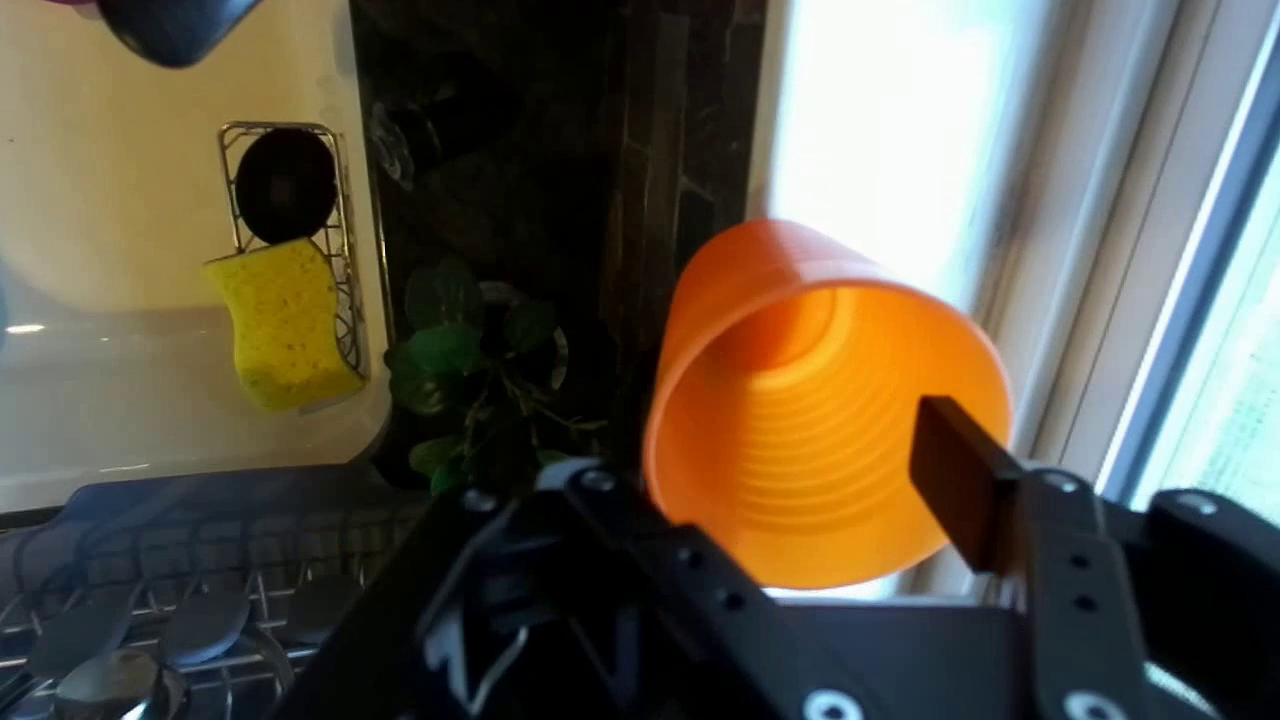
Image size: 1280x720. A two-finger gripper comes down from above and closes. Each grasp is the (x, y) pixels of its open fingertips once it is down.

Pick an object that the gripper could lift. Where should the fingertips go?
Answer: [[425, 68], [475, 176]]

